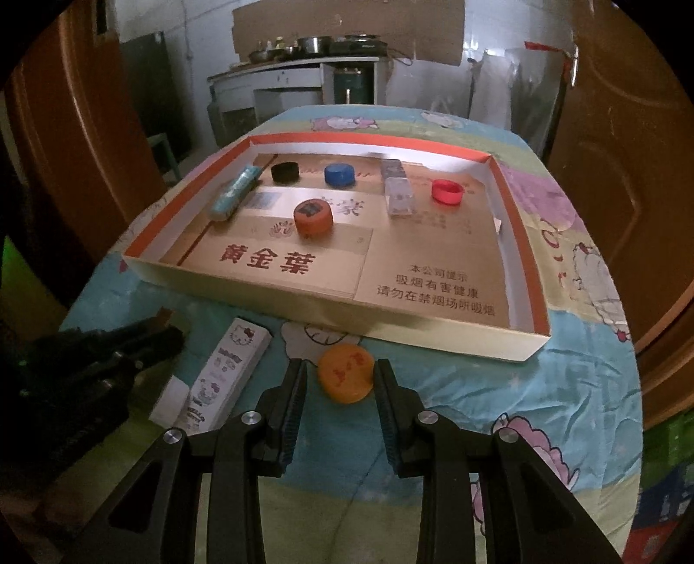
### Taking depth into account, what's the distance between the orange cap at (346, 373) and the surface at (142, 325)?
(a) 28 millimeters (b) 130 millimeters (c) 60 millimeters (d) 281 millimeters
b

### distance the white box at (226, 373) and the surface at (277, 121)
(a) 1376 millimeters (b) 839 millimeters (c) 312 millimeters (d) 511 millimeters
d

### How far into the scene is the white box at (226, 373), counting from the camera?
(a) 130 millimeters (b) 61 millimeters
a

### Give me the depth of the orange cap at (346, 373).
(a) 193 millimeters (b) 82 millimeters (c) 297 millimeters (d) 126 millimeters
d

